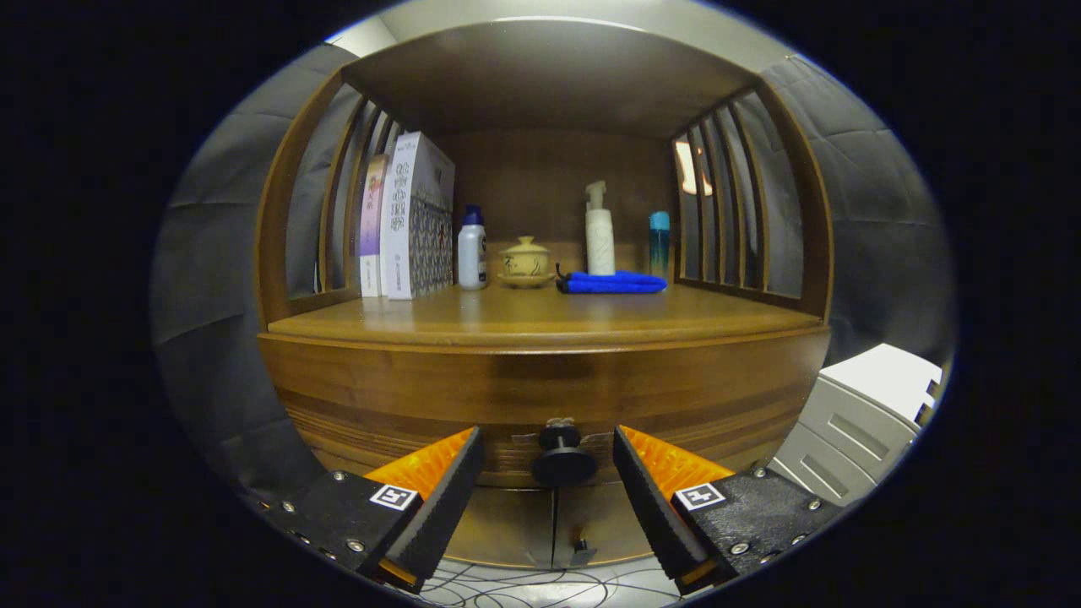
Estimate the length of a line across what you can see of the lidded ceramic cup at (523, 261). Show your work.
Real size ~ 7.1 cm
Opposite edges: (501, 261), (551, 261)
Size in the image = 551 - 501 = 50 px
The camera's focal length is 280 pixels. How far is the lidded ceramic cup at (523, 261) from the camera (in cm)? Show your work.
Depth = focal length * real size / size in the image = 280 * 7.1 / 50 = 39.8 cm
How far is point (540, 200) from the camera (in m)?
0.462
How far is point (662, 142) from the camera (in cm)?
43.1
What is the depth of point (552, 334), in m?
0.167
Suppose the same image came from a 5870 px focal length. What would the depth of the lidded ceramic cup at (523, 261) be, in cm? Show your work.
Depth = focal length * real size / size in the image = 5870 * 7.1 / 50 = 833.5 cm
